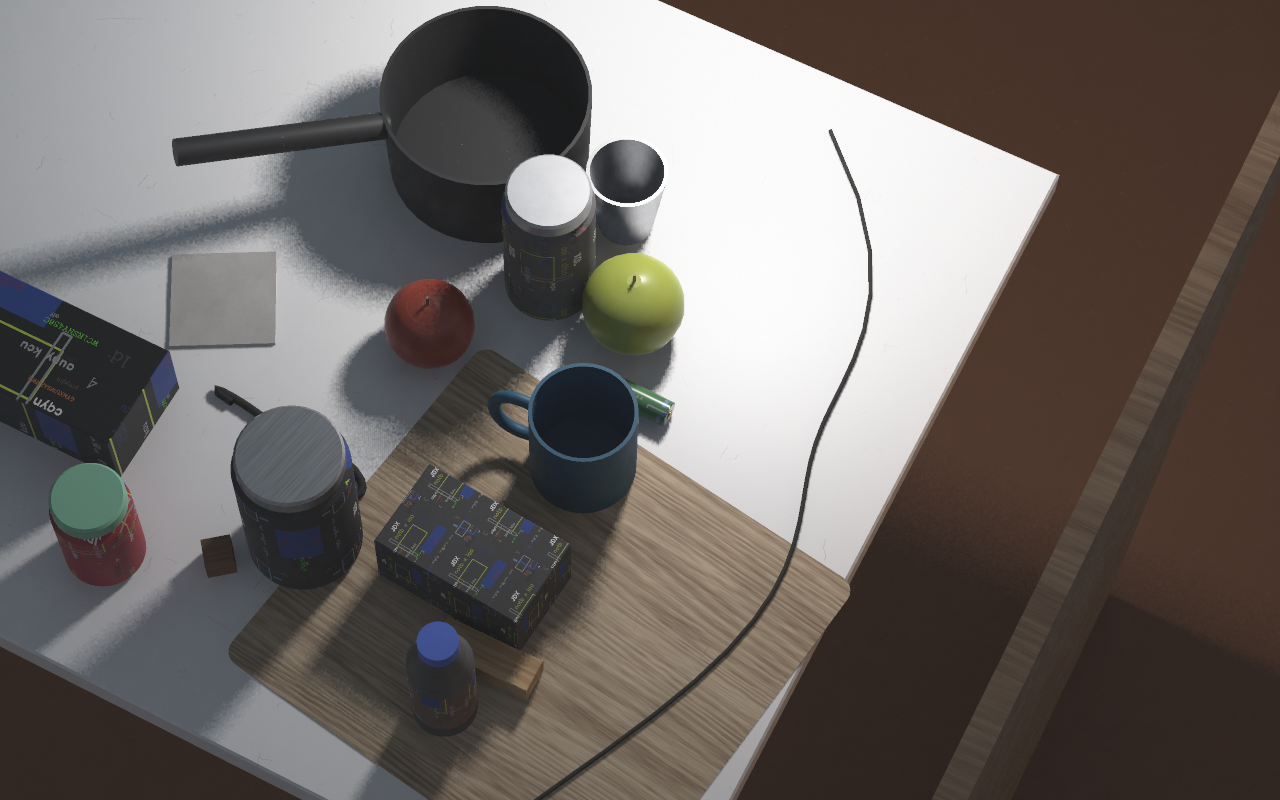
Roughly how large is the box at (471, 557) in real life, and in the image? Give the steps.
Physical size ≈ 13.7 cm
Edge pixels: (394, 513), (552, 603)
Size in pixels = √((552 − 394)² + (603 − 513)²) = 182 px
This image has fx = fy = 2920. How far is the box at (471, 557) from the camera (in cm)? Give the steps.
Depth = focal length × physical size / size in pixels = 2920 × 13.7 / 182 = 219.8 cm
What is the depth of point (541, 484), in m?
2.256
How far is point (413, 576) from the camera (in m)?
2.201
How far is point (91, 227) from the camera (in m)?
2.376
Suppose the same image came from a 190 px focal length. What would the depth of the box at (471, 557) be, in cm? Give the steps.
Depth = focal length × physical size / size in pixels = 190 × 13.7 / 182 = 14.3 cm
